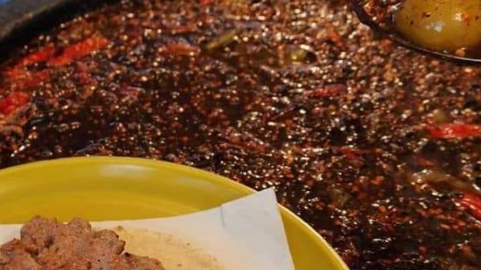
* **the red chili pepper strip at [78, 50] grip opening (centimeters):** 1
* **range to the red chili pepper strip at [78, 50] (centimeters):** 65
